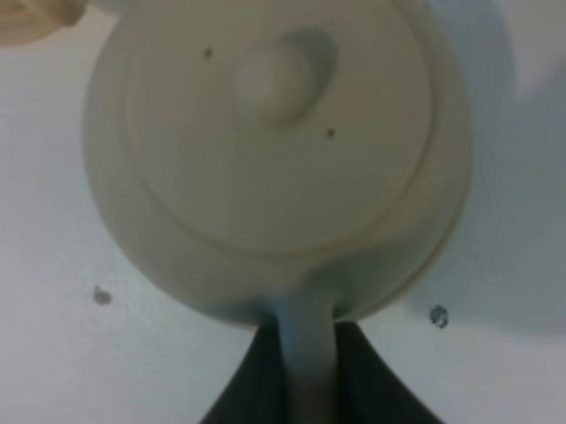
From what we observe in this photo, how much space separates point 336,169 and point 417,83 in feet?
0.110

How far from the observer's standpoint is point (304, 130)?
148 millimetres

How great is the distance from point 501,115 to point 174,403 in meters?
0.144

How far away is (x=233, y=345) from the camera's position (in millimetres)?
185

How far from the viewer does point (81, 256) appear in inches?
7.29

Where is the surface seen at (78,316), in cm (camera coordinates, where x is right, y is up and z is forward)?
(-7.2, -3.6, 18.8)

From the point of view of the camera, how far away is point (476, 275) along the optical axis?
174 millimetres

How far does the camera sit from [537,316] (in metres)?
0.174

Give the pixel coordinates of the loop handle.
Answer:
(309, 339)

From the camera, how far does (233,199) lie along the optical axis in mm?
150

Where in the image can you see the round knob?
[279,81]

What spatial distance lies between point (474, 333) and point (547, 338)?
2.3 centimetres

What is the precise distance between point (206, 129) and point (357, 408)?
0.298 ft

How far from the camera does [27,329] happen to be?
7.49 inches

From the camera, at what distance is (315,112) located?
0.148 m

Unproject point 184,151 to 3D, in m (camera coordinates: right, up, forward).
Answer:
(-0.028, 0.017, 0.152)
